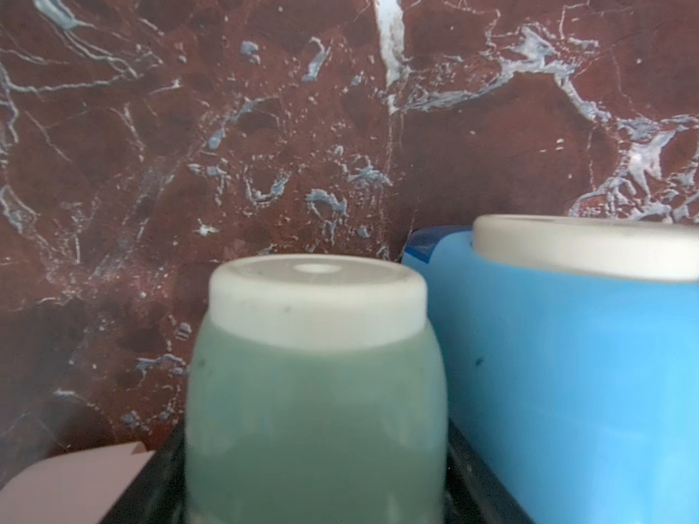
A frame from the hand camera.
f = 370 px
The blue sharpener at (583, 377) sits 62 mm from the gripper's fingertips.
